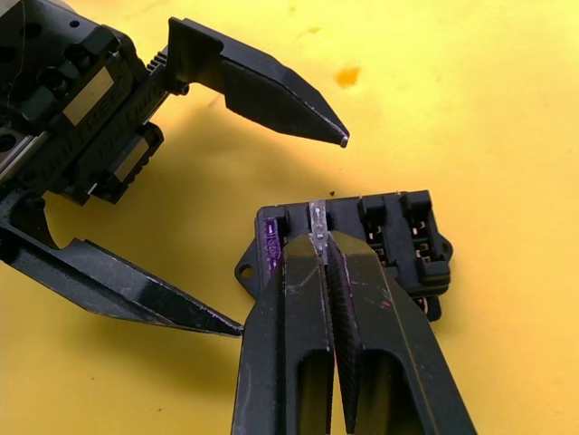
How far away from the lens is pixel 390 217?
131 millimetres

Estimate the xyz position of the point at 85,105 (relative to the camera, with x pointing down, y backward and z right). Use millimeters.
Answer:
(-32, -107, -63)

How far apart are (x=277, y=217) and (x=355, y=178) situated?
0.154 ft

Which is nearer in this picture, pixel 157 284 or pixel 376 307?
pixel 376 307

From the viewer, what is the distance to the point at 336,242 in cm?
8.9

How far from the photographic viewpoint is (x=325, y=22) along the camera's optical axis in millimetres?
192

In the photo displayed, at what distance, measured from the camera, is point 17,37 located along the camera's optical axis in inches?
3.77

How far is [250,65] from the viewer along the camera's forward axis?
0.124 m

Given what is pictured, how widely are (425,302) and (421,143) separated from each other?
0.237 feet

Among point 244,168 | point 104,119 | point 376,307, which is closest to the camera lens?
point 376,307

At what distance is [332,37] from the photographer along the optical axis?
18.8cm

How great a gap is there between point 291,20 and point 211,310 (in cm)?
16.4

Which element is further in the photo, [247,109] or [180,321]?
[247,109]

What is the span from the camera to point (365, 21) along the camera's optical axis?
0.192m

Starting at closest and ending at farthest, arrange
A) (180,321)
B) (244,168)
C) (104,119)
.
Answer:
(180,321), (104,119), (244,168)

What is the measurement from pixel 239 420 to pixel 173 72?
125mm

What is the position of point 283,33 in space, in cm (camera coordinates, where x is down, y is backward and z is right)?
(-9.5, -19.0, -0.4)

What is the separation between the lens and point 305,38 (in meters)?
0.188

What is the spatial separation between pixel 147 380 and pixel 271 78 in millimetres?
116

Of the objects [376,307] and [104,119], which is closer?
[376,307]

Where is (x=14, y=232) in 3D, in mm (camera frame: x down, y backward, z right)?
(6, -94, -74)

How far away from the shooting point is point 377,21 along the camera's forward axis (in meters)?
0.192

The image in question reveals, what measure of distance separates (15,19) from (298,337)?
0.367 ft
